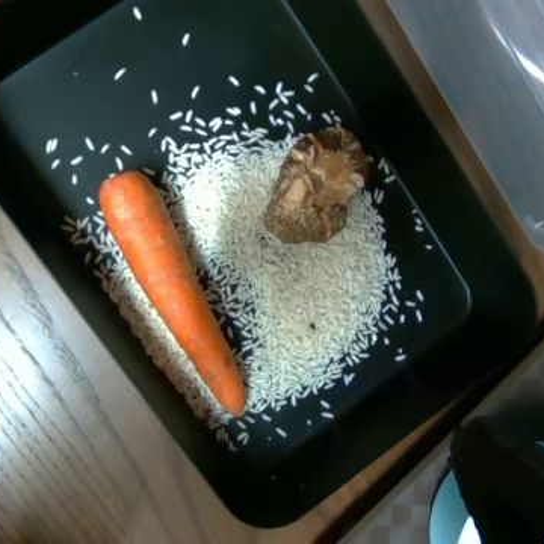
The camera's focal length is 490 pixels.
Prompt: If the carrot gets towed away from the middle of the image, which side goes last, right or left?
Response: right

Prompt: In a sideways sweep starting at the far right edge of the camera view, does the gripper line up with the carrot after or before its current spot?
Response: after

